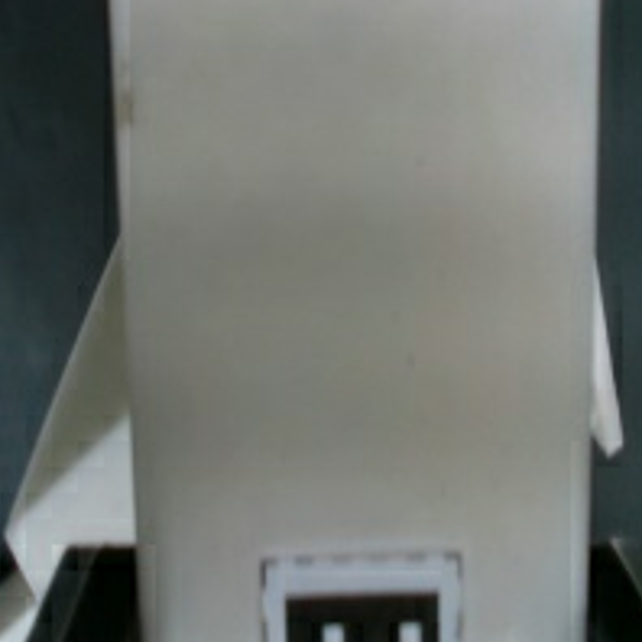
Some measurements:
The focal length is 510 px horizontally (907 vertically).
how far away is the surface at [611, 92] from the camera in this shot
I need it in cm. approx. 24.2cm
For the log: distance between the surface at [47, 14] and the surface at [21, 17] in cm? approx. 1.0cm
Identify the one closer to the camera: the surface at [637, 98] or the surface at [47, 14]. the surface at [47, 14]
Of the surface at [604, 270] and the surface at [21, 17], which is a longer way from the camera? the surface at [604, 270]
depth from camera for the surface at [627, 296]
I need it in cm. approx. 26.6cm
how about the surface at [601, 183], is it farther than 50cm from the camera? no
